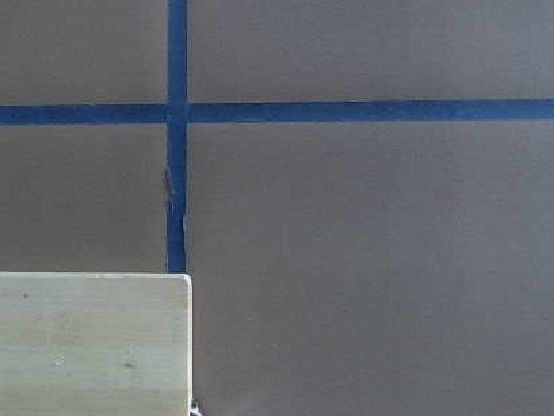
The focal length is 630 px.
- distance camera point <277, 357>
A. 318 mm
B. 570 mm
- A
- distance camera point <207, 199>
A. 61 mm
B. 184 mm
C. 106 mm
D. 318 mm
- D
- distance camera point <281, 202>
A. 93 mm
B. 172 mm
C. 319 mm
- C
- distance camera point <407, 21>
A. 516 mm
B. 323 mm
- B
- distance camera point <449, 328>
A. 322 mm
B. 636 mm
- A
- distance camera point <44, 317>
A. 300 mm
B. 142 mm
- A
